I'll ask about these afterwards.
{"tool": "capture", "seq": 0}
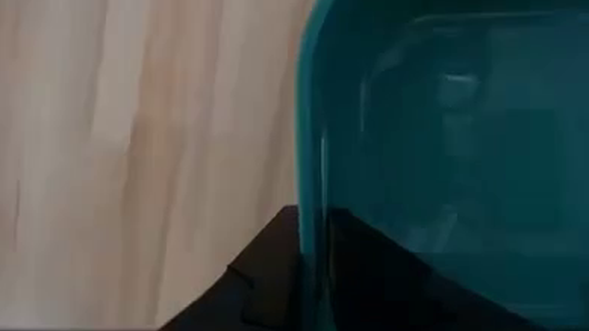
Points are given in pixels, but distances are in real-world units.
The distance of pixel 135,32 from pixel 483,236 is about 6.0 inches.
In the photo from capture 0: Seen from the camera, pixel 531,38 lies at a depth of 5.3 inches.
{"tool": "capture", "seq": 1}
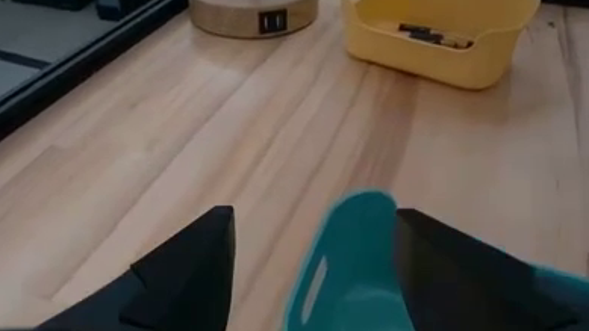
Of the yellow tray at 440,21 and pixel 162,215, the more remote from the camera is the yellow tray at 440,21.
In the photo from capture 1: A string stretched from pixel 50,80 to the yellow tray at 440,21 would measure 14.0 inches.
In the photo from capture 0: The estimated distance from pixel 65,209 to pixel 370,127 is 5.9 inches.
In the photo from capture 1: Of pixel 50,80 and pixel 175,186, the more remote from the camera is pixel 50,80.
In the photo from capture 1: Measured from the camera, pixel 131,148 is 13.5 inches away.
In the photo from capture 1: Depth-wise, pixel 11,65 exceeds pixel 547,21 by 60.8 inches.
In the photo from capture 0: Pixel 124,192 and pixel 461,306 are 6.7 inches apart.
